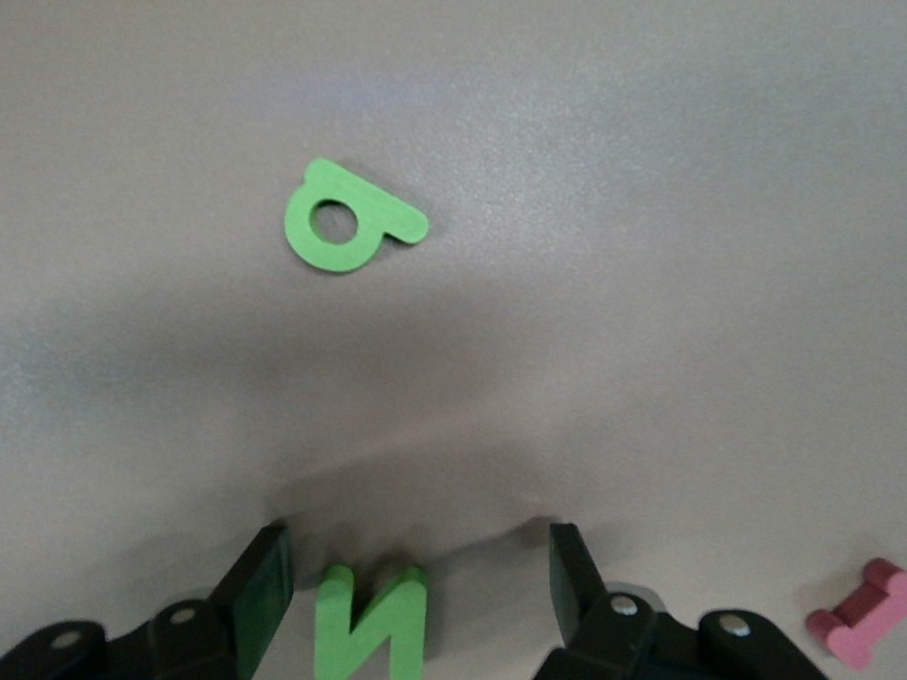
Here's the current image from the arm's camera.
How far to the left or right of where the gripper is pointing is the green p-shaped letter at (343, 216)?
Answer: 18 millimeters to the left or so.
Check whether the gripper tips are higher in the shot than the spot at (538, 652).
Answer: Yes.
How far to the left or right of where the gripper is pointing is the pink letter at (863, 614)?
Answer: 130 millimeters to the right or so.
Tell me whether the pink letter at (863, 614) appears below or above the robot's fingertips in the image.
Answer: The pink letter at (863, 614) appears below the robot's fingertips in the image.
